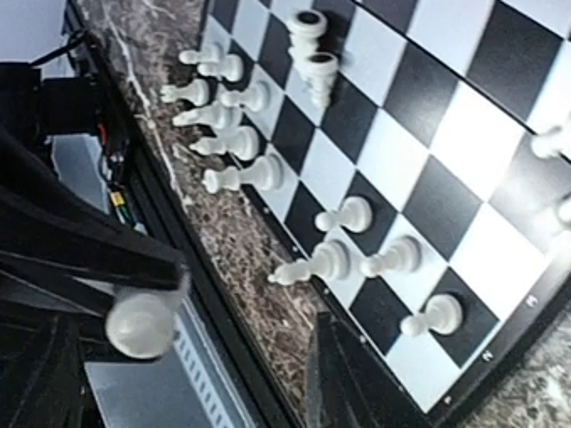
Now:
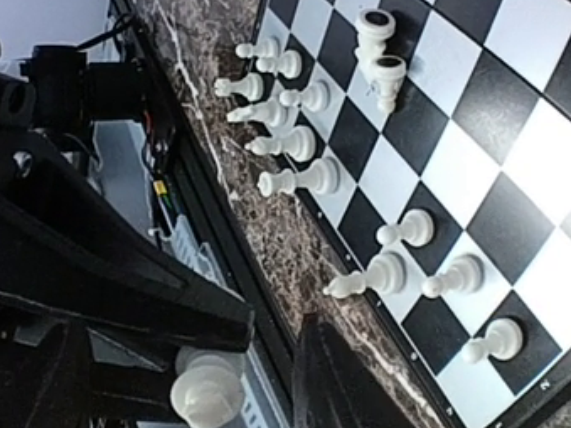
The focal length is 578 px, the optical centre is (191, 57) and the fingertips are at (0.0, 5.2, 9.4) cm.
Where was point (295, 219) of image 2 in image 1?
[246, 219]
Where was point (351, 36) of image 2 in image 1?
[285, 36]
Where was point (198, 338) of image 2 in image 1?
[132, 276]
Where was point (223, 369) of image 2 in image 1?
[154, 303]
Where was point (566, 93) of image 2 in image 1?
[485, 75]
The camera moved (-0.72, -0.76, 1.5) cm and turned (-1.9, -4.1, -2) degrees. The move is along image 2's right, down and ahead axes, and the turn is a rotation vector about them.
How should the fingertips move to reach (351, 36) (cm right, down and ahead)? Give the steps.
Match in image 1: (285, 36)
Lens distortion: too large to triangulate
Depth by eye: about 27.2 cm
Right of the camera: about 7.7 cm
Down from the camera: about -1.0 cm
From the fingertips = (right, down, depth) - fingertips = (7.7, -1.0, 27.2) - (0.0, 5.2, 9.4) = (7.7, -6.2, 17.8) cm
Between the fingers? no
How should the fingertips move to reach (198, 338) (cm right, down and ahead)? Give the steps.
Match in image 1: (132, 276)
Lens distortion: too large to triangulate
Depth by eye: about 9.9 cm
Right of the camera: about 0.1 cm
Down from the camera: about 5.2 cm
From the fingertips = (right, down, depth) - fingertips = (0.1, 5.2, 9.9) - (0.0, 5.2, 9.4) = (0.1, 0.0, 0.5) cm
Between the fingers? yes
